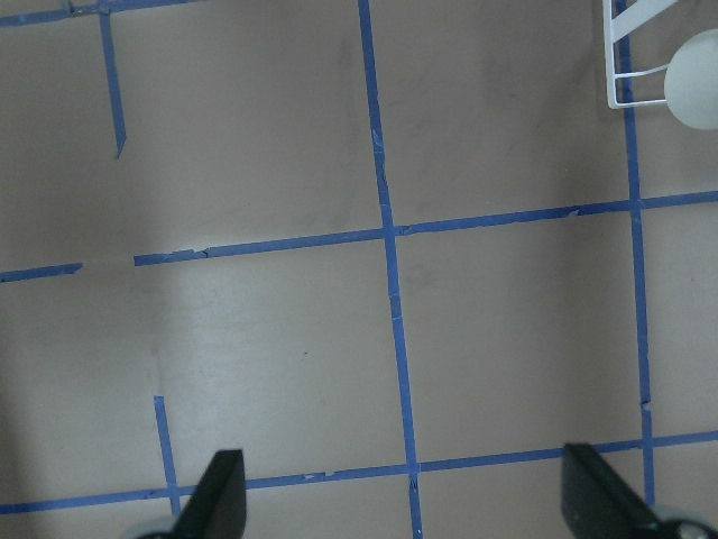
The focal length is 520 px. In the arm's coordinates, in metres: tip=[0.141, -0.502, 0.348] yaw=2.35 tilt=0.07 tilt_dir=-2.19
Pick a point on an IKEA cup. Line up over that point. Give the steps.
IKEA cup: pixel (695, 73)
Going straight down, the gripper lands at: (379, 315)
Gap right in the picture ≈ 0.234 m
Gap up in the picture ≈ 0.188 m
Picture right, in the arm's axes = (cos(yaw), sin(yaw)) = (cos(2.35), sin(2.35)) = (-0.703, 0.711)
Picture up, in the arm's axes = (-sin(yaw), cos(yaw)) = (-0.711, -0.703)
Move = gap right * picture right + gap up * picture up = 0.234 * (-0.703, 0.711) + 0.188 * (-0.711, -0.703) = (-0.298, 0.034) m
Goal = tip + move = (0.141, -0.502) + (-0.298, 0.034) = (-0.157, -0.468) m
Distance to move = sqrt((-0.298)^2 + 0.034^2) = 0.300 m
Already lined up (within 0.02 m)? 0.300 >= 0.02, so no
